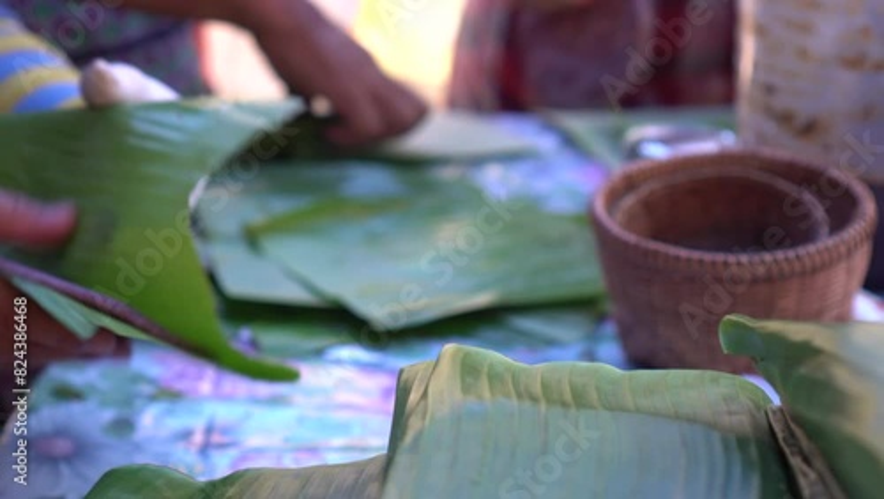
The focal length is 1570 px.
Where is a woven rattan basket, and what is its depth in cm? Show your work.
Location: (727, 250)
Edges: (607, 278), (876, 214)
Span in the image = sqrt((876 - 607)^2 + (278 - 214)^2) = 277 px
Actual span ≈ 19.0 cm
Distance = focal length * actual span / span in the image = 1570 * 19.0 / 277 = 107.7 cm
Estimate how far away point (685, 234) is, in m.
1.146
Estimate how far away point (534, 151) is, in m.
1.489
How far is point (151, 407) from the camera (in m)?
1.081
